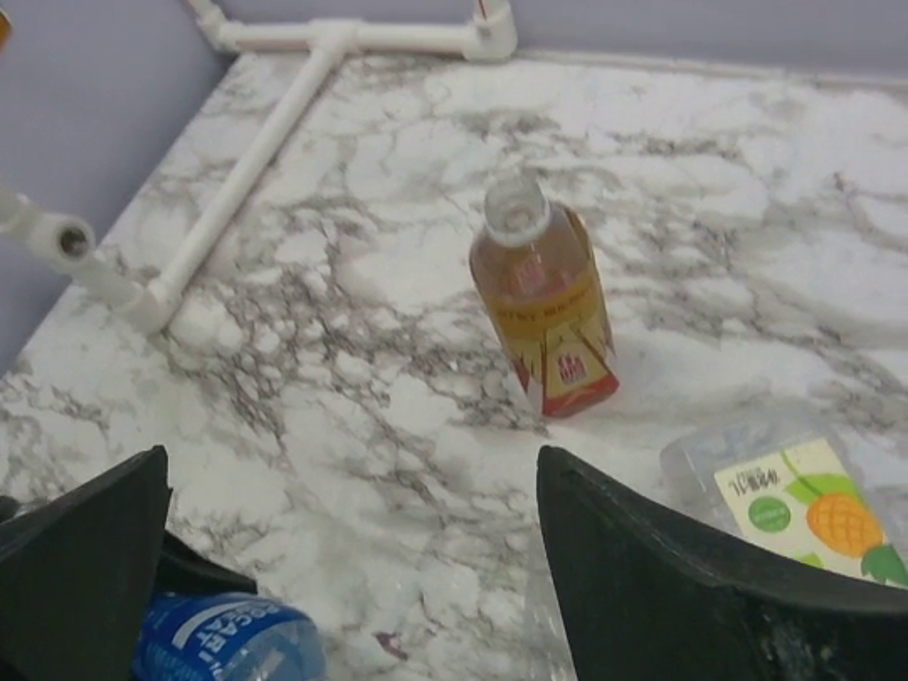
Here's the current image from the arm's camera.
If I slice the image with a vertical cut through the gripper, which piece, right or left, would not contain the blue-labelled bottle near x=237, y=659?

Right

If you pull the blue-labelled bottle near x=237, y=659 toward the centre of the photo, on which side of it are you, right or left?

Right

